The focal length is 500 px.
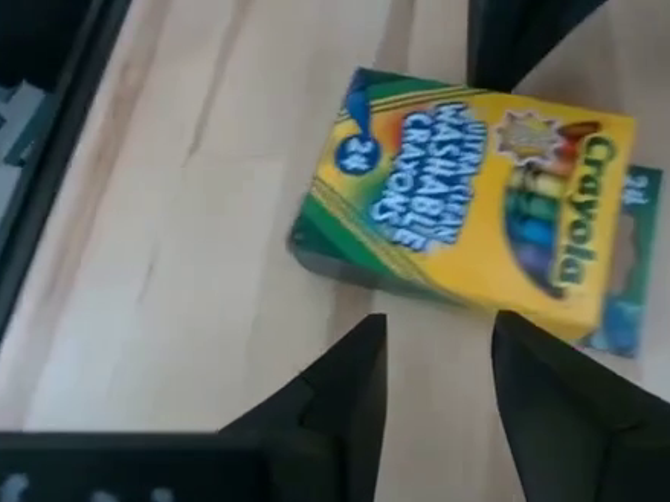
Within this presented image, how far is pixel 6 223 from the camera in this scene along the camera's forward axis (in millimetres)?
221

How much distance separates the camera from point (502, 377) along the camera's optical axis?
93 mm

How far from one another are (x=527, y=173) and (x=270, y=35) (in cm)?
14.5

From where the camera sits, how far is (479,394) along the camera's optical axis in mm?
157

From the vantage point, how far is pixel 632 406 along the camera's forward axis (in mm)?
61

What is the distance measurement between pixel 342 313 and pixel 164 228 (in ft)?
0.271

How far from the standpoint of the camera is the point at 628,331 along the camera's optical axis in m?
0.149

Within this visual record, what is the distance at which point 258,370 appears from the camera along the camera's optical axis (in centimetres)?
17.7

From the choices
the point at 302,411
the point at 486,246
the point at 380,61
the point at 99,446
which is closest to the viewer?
the point at 99,446

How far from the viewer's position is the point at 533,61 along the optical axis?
160 mm

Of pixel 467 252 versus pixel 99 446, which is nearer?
pixel 99 446

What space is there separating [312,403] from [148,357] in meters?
0.140

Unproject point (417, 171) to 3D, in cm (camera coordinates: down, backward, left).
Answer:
(-2.5, -15.6, -2.6)

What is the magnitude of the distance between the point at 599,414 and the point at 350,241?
0.102 m

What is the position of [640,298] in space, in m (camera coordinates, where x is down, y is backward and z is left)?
(0.015, -0.152, -0.100)

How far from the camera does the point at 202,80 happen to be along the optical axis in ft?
0.763

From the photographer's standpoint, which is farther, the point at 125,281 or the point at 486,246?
the point at 125,281

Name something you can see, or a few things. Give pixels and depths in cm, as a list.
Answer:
- crayon box (473, 202): 14.8 cm
